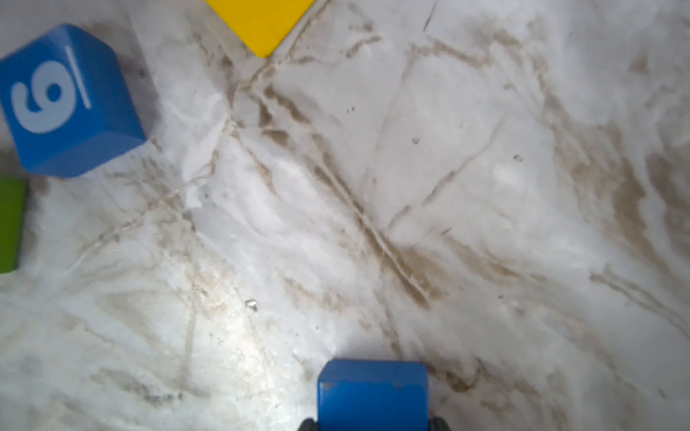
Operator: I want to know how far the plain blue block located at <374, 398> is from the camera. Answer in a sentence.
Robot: The distance from the camera to the plain blue block located at <374, 398> comes out to 8.3 cm.
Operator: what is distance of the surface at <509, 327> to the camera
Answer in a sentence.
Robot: The camera sees the surface at <509, 327> at a depth of 9.2 cm.
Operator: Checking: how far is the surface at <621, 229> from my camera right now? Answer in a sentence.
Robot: In this image, the depth of the surface at <621, 229> is roughly 8.7 cm.
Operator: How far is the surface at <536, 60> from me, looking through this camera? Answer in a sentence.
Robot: Looking through the camera, the surface at <536, 60> is about 9.4 cm away.
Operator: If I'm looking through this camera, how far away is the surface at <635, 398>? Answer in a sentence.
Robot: The distance from the camera to the surface at <635, 398> comes out to 8.5 cm.
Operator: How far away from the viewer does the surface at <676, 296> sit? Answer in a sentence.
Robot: From the viewpoint of this photo, the surface at <676, 296> is 8.4 cm away.
